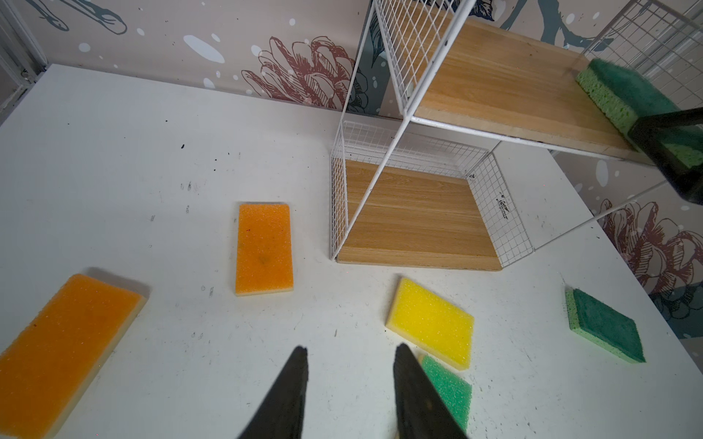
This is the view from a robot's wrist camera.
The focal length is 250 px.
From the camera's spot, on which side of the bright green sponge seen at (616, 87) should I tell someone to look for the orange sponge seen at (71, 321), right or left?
left
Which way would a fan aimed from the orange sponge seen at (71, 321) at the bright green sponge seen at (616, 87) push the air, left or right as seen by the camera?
right
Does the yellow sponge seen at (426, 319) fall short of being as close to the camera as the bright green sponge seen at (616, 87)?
yes
